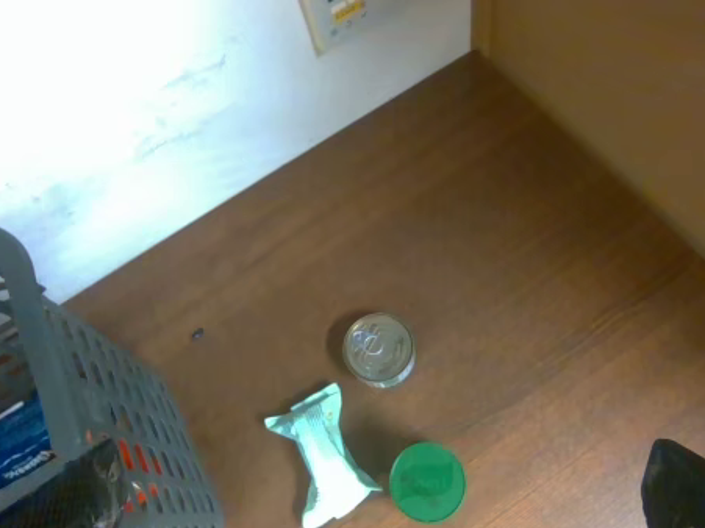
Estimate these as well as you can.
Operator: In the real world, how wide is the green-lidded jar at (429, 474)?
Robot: 2.5 inches
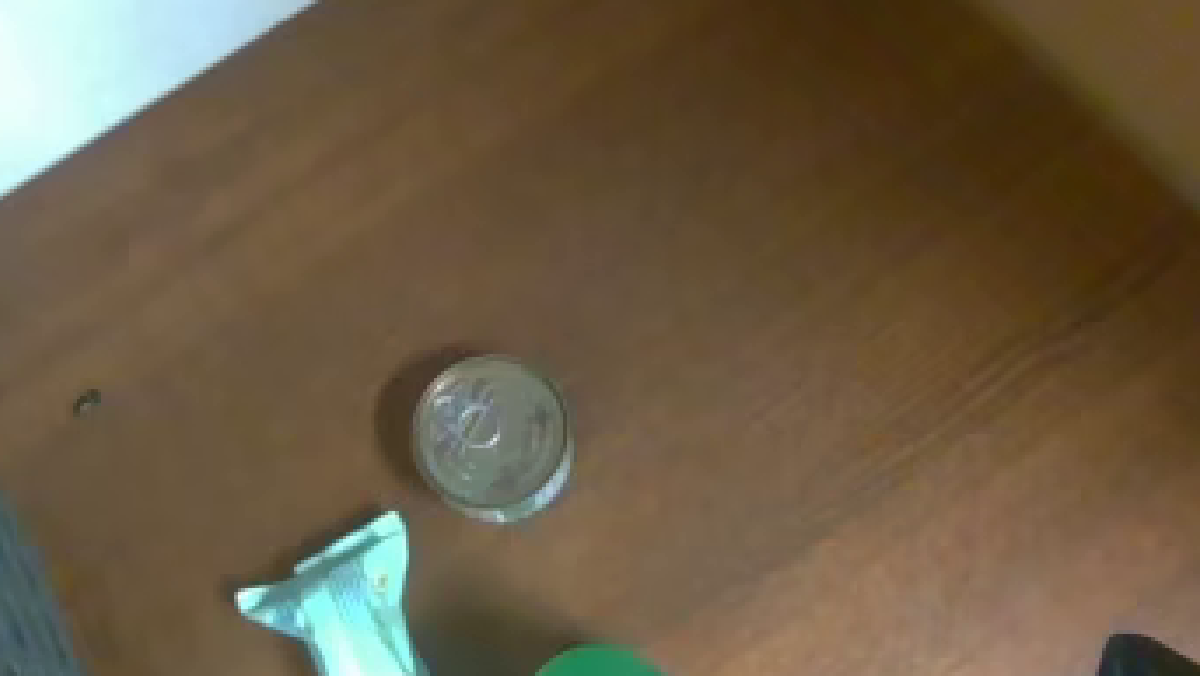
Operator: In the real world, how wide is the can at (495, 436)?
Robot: 2.9 inches
